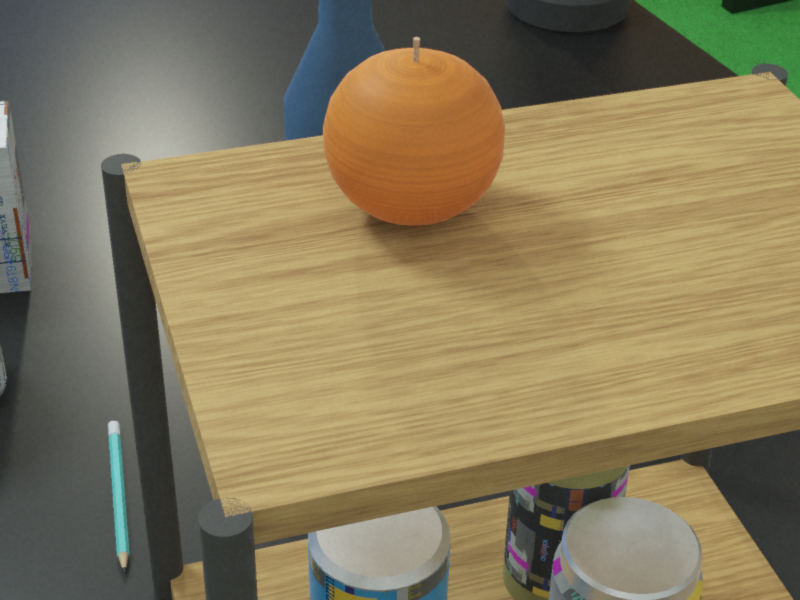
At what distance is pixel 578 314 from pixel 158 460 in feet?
0.91

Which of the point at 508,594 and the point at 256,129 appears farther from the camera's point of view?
the point at 256,129

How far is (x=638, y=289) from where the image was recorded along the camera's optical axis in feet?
1.91

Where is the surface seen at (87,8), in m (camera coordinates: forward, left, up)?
(1.399, 0.300, 0.280)

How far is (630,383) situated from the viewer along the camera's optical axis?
1.762 feet

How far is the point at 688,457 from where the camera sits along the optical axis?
0.88 meters

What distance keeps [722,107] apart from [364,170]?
213 millimetres

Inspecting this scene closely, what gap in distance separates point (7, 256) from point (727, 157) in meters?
0.55

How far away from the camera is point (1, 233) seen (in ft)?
3.30

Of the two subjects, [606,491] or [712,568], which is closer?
[606,491]

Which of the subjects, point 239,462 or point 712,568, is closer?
point 239,462

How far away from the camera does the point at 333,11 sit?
0.84 metres

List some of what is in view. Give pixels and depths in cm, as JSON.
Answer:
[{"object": "pencil", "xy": [118, 494], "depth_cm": 86.9}]

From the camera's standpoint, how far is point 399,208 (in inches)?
23.10

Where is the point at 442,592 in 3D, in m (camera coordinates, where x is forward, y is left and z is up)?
(0.675, -0.020, -0.136)

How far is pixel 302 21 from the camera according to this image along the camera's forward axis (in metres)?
1.39

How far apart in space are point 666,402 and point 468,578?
1.016 ft

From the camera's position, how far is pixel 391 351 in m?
0.55
